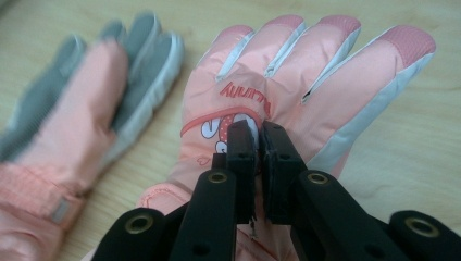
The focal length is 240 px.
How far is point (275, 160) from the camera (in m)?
0.078
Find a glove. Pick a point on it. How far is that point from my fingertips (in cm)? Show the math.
Where the fingertips would meet: at (248, 144), depth ≈ 11.2 cm
Glove: at (95, 122), depth ≈ 15.1 cm
Ahead = object depth − fingertip depth = 15.1 − 11.2 = 3.9 cm
Right of the fingertips ≈ -9.5 cm
Down from the fingertips ≈ -1.2 cm
Total distance = √(ahead² + right² + down²) = √(3.9² + (-9.5)² + (-1.2)²) = 10.3 cm
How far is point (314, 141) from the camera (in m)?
0.114
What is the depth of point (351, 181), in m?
0.161
